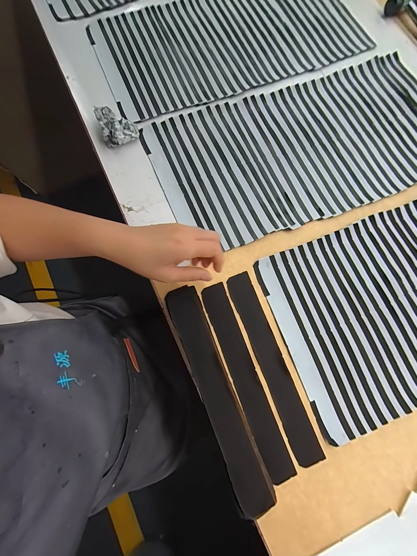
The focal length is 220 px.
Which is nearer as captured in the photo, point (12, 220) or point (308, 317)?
point (12, 220)

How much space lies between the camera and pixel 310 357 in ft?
0.994

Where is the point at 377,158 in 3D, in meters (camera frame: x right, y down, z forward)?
(0.295, -0.210, 0.380)

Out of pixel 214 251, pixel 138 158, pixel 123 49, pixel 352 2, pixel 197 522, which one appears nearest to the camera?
pixel 214 251

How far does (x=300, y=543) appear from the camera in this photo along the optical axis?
0.255 m

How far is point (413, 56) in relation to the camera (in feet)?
1.359

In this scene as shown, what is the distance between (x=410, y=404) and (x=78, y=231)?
0.478m

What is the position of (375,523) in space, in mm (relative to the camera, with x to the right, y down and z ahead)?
(200, 295, 261)

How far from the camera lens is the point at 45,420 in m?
0.193

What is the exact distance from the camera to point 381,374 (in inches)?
11.90

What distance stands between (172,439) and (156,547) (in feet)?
2.507

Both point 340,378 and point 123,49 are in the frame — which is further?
point 123,49

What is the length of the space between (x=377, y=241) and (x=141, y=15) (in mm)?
612

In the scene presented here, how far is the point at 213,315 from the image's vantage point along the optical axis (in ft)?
1.091

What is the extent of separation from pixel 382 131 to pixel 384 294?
0.988 ft

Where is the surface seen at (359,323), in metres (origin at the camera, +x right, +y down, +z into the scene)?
(0.219, 0.066, 0.315)

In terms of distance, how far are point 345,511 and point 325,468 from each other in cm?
5.2

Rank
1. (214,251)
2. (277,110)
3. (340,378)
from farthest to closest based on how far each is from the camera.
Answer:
(277,110) → (340,378) → (214,251)

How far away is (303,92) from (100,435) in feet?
2.026

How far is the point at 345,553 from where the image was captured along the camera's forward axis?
249mm

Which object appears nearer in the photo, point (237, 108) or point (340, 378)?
point (340, 378)

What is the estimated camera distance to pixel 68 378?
0.224 m

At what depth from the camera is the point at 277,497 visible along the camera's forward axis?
26.3 cm
